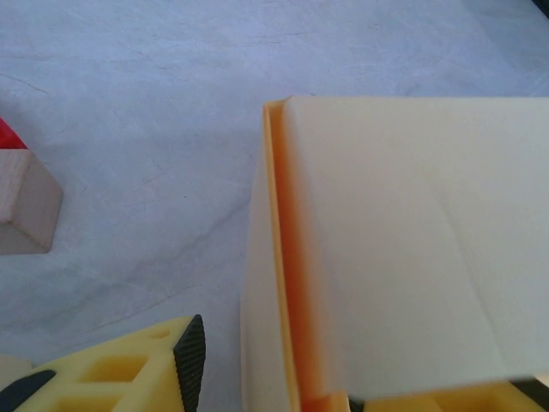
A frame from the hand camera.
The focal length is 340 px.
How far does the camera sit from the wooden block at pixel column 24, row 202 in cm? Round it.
12 cm

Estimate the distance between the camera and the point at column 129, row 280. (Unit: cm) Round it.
13 cm

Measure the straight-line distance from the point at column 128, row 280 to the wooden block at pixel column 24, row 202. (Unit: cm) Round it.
5 cm

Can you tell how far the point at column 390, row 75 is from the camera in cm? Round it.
21 cm

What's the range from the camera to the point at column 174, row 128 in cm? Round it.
17 cm

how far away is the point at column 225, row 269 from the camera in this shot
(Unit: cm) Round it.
14 cm

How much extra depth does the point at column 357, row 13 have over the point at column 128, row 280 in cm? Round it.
11 cm

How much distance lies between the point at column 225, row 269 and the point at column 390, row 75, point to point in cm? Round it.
16 cm

